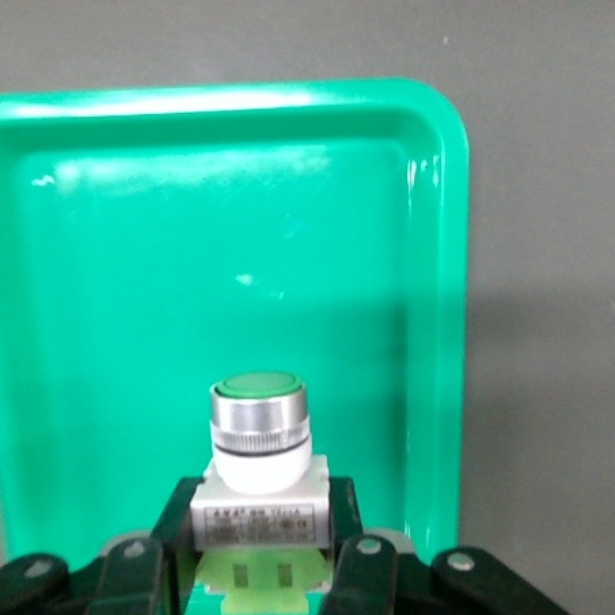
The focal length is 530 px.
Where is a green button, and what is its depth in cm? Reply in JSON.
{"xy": [270, 383], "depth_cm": 14.9}
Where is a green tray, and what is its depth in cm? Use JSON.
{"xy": [155, 243], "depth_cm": 29.5}
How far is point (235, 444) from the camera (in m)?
0.139
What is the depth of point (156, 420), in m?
0.317
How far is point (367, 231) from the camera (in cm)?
29.1
